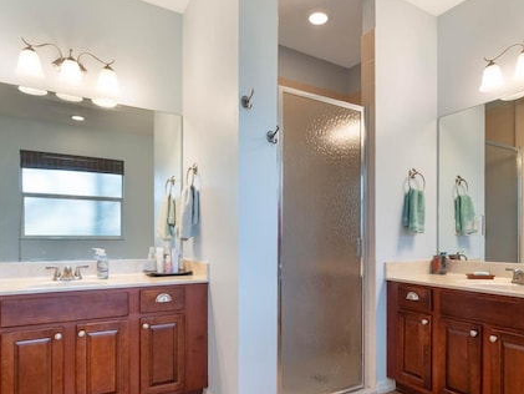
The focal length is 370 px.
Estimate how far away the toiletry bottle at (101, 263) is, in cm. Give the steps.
Edges: (99, 247), (104, 279)
Actual size: about 21.2 cm
Size in the image = sqrt((104 - 99)^2 + (279 - 247)^2) = 32 px
Distance from the camera = focal length * actual size / size in the image = 370 * 21.2 / 32 = 245.1 cm
